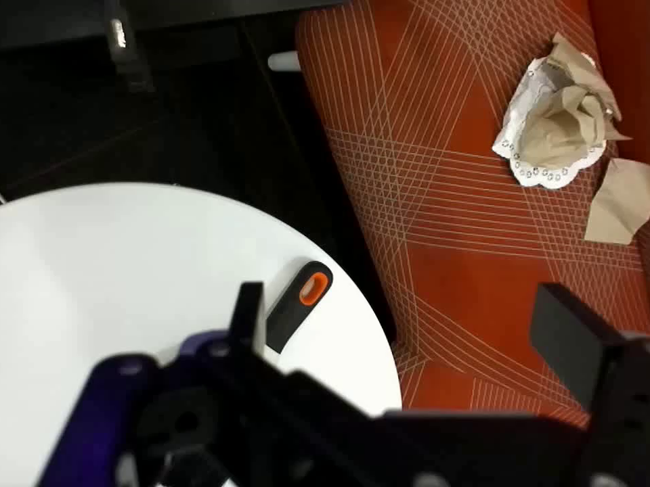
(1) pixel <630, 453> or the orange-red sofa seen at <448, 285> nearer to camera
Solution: pixel <630, 453>
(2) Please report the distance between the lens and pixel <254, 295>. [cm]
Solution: 14.4
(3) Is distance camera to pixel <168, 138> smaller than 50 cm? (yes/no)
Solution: No
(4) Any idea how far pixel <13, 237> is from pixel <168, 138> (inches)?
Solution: 31.0
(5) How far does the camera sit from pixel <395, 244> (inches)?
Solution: 37.1
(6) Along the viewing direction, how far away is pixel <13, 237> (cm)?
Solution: 43.7
